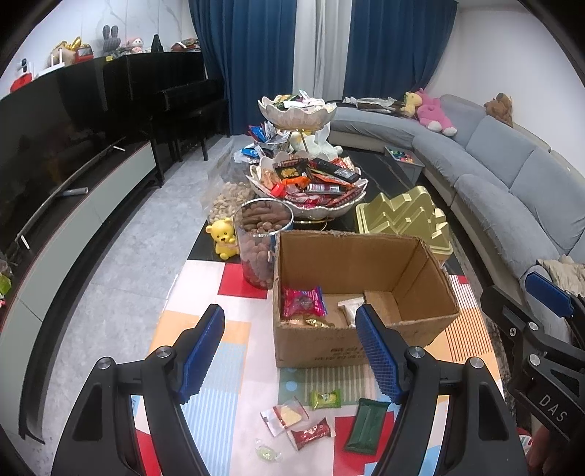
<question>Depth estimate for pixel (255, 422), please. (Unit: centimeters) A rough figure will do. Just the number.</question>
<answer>25</answer>
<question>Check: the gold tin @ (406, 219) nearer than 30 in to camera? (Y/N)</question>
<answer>Y</answer>
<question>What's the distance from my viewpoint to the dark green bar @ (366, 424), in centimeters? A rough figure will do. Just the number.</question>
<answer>24</answer>
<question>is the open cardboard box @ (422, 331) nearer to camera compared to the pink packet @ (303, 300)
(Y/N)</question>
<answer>Y</answer>
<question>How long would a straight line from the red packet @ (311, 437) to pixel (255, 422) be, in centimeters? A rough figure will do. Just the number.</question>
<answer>8</answer>
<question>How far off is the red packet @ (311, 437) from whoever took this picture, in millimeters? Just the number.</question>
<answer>225</answer>
